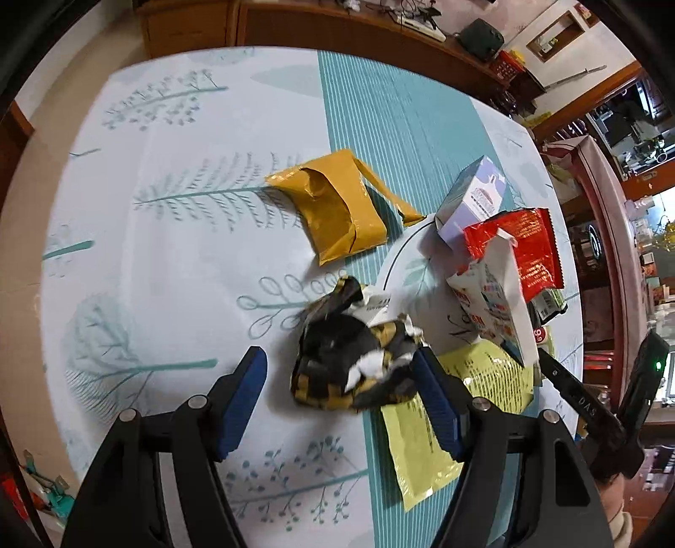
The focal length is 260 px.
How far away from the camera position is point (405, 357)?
11.7 cm

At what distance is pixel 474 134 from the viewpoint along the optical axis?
0.245 metres

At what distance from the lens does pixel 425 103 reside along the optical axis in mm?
227

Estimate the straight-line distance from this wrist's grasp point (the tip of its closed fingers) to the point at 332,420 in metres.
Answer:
0.053

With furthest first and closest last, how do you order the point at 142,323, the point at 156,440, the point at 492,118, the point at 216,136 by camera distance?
the point at 492,118 > the point at 216,136 > the point at 142,323 > the point at 156,440

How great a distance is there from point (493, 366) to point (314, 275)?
152mm

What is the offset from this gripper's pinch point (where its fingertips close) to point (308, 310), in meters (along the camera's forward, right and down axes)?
(0.026, -0.017, -0.020)

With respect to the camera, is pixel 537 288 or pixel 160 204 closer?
pixel 160 204

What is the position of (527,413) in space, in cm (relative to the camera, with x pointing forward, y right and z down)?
(20.5, 21.3, 14.3)

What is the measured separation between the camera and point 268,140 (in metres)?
0.166

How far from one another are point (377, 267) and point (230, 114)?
166 mm

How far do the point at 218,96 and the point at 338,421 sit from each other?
26.5 centimetres

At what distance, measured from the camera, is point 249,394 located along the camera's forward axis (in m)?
0.086

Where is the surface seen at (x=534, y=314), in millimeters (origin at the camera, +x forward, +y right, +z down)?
(214, 209, 30)

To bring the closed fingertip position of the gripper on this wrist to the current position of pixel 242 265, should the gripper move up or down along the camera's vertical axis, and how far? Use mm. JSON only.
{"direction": "up", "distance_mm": 47}

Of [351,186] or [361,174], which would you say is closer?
[351,186]

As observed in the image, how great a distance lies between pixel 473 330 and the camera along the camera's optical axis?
191 millimetres

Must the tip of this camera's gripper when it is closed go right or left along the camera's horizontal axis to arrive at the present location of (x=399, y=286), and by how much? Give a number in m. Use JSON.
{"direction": "right", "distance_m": 0.044}

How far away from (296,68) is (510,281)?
0.257 m

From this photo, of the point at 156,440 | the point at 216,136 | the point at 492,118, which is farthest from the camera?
the point at 492,118

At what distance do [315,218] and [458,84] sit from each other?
1856 mm

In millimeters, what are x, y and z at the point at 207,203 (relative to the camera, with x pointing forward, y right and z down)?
(147, -83, -53)

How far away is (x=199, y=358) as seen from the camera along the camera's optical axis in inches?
5.19

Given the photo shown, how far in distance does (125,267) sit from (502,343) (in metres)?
0.247

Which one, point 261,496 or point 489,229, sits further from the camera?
point 489,229

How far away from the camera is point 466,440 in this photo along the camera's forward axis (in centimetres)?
6.1

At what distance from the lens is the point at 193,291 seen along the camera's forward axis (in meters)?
0.137
